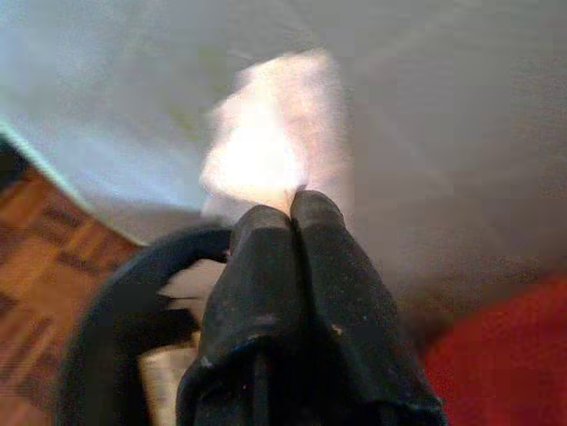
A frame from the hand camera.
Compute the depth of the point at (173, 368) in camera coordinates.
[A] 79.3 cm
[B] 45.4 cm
B

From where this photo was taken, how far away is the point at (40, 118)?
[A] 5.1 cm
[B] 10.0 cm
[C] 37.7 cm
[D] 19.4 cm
C

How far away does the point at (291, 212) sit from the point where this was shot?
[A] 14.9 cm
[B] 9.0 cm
B

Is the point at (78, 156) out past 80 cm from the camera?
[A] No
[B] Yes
A

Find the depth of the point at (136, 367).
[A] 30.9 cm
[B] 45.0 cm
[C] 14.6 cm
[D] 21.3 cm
B

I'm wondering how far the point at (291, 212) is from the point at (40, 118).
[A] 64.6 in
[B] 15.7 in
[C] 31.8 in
B

